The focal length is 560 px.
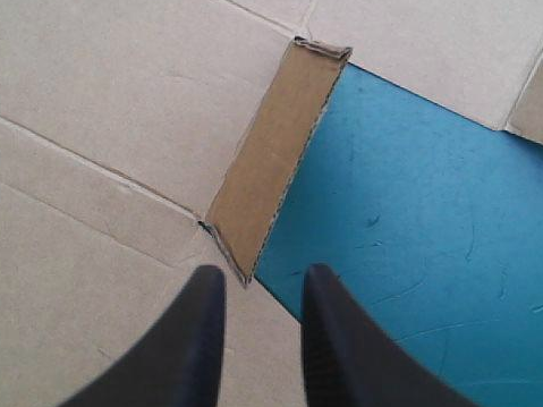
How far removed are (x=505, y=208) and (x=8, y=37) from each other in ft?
0.818

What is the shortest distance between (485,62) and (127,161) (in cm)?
17.3

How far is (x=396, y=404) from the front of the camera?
7.3 cm

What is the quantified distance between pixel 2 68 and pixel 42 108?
27mm

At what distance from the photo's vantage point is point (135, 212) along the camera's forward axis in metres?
0.272

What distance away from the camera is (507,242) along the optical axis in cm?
26.9

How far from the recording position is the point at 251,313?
10.90 inches

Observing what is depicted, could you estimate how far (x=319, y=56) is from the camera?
20.8 centimetres

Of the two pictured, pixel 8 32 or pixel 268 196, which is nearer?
pixel 268 196

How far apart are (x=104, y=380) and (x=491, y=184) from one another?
22.7cm

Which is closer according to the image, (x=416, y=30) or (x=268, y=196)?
(x=268, y=196)

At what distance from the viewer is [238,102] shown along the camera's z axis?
0.263 meters

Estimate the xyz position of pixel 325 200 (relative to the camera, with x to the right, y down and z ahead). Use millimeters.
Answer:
(26, -2, 269)

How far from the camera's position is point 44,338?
0.282 meters

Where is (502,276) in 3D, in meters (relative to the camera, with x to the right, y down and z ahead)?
(0.108, 0.033, 0.271)

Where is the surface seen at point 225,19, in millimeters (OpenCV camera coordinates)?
(-22, -86, 258)

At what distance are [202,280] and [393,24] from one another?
0.188 metres

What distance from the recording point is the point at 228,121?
0.264 metres

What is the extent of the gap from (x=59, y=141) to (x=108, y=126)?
2.5cm

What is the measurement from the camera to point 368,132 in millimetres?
263
